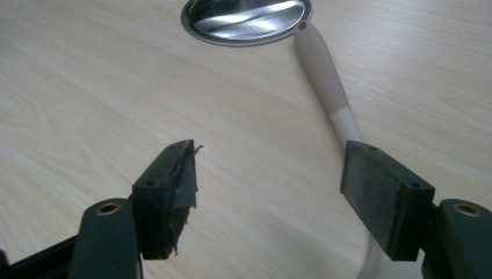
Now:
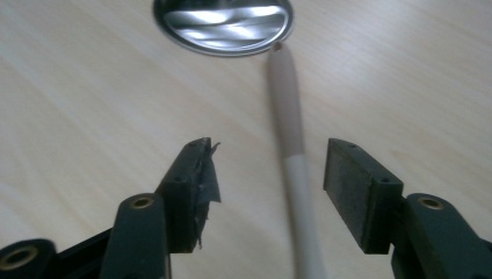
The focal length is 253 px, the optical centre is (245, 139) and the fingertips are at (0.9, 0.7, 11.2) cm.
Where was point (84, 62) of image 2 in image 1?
[129, 69]
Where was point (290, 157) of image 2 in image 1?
[336, 112]
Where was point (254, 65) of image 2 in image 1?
[282, 48]
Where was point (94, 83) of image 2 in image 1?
[140, 83]
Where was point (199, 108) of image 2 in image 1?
[238, 89]
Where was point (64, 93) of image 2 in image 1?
[116, 95]
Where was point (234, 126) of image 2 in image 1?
[275, 98]
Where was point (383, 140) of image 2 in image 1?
[430, 90]
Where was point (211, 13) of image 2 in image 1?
[235, 15]
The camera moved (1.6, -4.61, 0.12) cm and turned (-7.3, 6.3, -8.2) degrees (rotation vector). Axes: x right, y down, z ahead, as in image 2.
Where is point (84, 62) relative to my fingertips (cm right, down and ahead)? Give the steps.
Same point in image 1: (129, 69)
Lens distortion: small
Corrected for the turn = (129, 69) rotated by (7.3, -6.3, 8.2) degrees = (102, 7)
Disparity in y = 7 - 62 = -55 px
Pixels from centre = 7 - 139 = -132 px
Depth = (focal length * move down - pixels from centre * move ahead) / disparity = (253 * (-4.61) - (-132) * 0.12) / (-55) = (-1166.33 - (-15.84)) / (-55) = -1150.49 / (-55) = 20.9 cm
Right of the camera ≈ -13.5 cm
Down from the camera ≈ -6.4 cm
Offset = (right, down, depth) - fingertips = (-13.5, -6.4, 20.9) - (0.9, 0.7, 11.2) = (-14.4, -7.1, 9.7) cm
Between the fingers? no
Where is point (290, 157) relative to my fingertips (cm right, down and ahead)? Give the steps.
Same point in image 1: (336, 112)
Lens distortion: small
Corrected for the turn = (336, 112) rotated by (7.3, -6.3, 8.2) degrees = (312, 92)
Disparity in y = 92 - 157 = -65 px
Pixels from centre = 92 - 139 = -47 px
Depth = (focal length * move down - pixels from centre * move ahead) / disparity = (253 * (-4.61) - (-47) * 0.12) / (-65) = (-1166.33 - (-5.64)) / (-65) = -1160.69 / (-65) = 17.9 cm
Right of the camera = (x - centre x) * depth / focal length = (290 - 245) * 17.9 / 253 = 3.2 cm
Down from the camera = (y - centre y) * depth / focal length = (157 - 139) * 17.9 / 253 = 1.3 cm
Offset = (right, down, depth) - fingertips = (3.2, 1.3, 17.9) - (0.9, 0.7, 11.2) = (2.3, 0.6, 6.7) cm
Between the fingers? no
